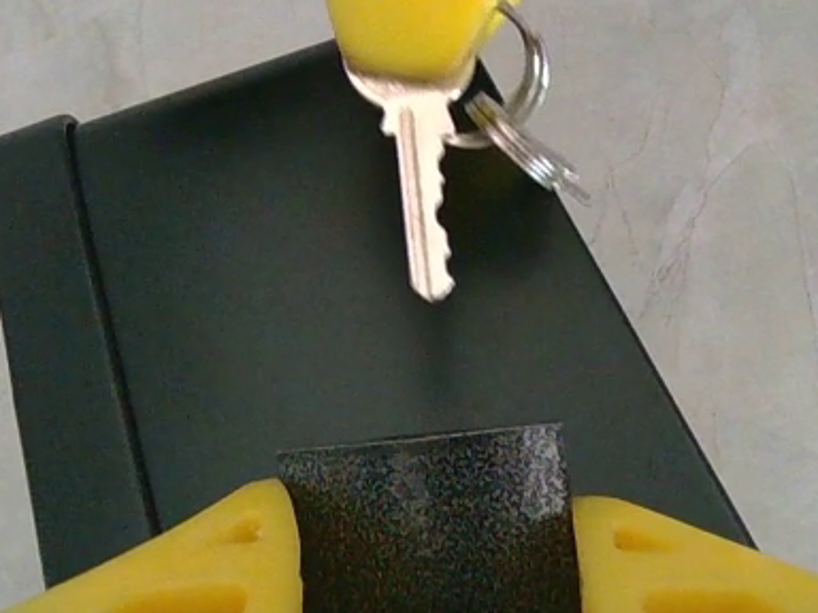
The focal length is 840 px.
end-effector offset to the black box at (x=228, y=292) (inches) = 1.2 to the left, 0.4 up, 1.4 forward
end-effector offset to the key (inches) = 0.1 to the left, 1.2 up, 0.8 forward
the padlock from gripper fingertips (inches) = 0.4
